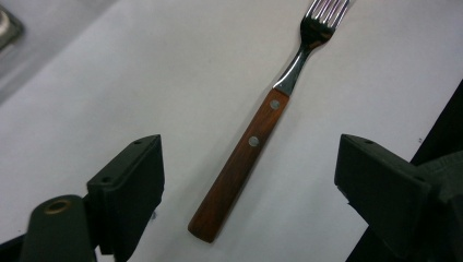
Input: To crop away whatever lies beyond the fork @ (323, 15), on the side opposite the wooden handle @ (210, 217), which edge of the image would you trim, left or right?
A) right
B) left
Output: A) right
Input: If the fork @ (323, 15) were knocked directly away from the wooden handle @ (210, 217), would it slide toward the left or right edge of the picture?
A) right
B) left
Output: A) right
Input: Scanning the photo from top to bottom, which of the wooden handle @ (210, 217) or the fork @ (323, 15) would you reach first?
A) the fork
B) the wooden handle
Output: A) the fork
